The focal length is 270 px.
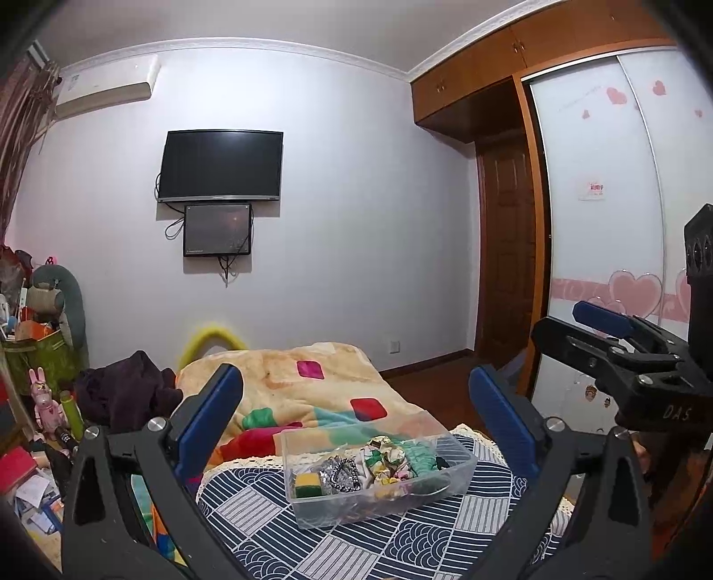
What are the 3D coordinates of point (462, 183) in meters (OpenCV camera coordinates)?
(0.948, -0.942, 2.203)

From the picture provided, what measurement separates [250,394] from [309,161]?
1399mm

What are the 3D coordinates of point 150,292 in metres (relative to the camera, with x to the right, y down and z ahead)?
(-1.168, 0.020, 1.231)

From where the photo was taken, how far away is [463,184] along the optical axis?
220.5cm

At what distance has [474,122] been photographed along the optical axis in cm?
173.9

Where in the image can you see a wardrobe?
(615,223)

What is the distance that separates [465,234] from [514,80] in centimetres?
143.0

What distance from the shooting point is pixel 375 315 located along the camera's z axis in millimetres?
1921

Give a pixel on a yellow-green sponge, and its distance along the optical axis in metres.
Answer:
[308,484], 0.272 metres

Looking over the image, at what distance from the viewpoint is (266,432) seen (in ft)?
1.738

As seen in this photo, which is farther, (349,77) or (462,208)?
(462,208)

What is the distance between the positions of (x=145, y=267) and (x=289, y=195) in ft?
3.167

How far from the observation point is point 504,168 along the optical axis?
6.211ft

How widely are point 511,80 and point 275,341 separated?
216.6cm

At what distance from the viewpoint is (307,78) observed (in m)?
1.473

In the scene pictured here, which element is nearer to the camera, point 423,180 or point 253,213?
point 253,213

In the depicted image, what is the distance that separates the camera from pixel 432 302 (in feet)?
7.092

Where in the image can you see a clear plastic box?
(379,484)

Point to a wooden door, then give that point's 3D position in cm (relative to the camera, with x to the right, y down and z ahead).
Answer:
(504, 268), at (121.2, -16.9, 202.7)

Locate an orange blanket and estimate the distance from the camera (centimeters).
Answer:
[312,388], 75.7 centimeters

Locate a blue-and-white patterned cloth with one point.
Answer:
[339, 540]

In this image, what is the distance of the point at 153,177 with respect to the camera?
1.152 meters

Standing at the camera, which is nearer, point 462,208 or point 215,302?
point 215,302
